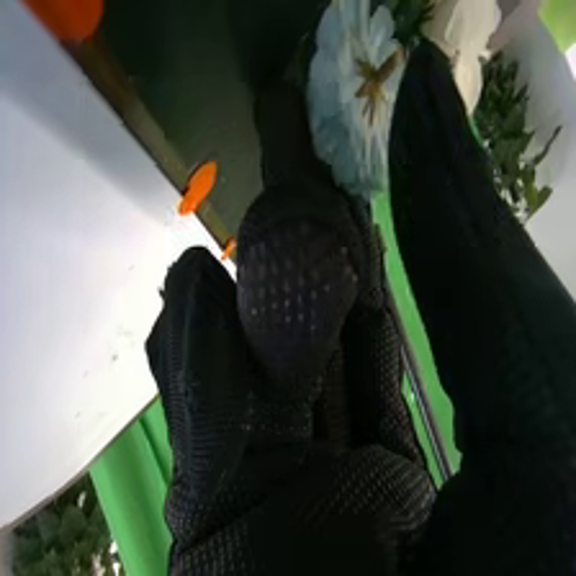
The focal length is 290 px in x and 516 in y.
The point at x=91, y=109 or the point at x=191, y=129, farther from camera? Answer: the point at x=191, y=129
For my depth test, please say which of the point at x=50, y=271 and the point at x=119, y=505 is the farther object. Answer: the point at x=119, y=505
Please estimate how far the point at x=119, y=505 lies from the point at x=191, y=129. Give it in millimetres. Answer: 1396 millimetres
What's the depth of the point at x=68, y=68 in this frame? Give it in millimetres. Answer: 66 millimetres
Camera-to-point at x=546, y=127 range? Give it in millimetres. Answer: 2697 millimetres
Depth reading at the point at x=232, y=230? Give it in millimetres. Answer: 192 millimetres
